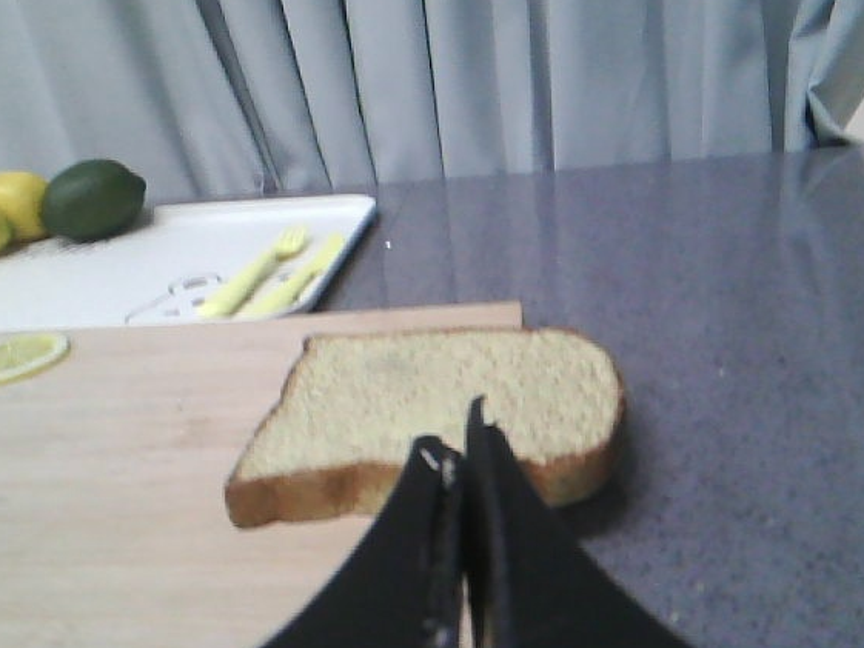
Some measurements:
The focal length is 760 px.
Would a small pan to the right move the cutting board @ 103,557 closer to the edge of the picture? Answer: Yes
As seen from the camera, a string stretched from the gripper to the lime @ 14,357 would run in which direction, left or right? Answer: Left
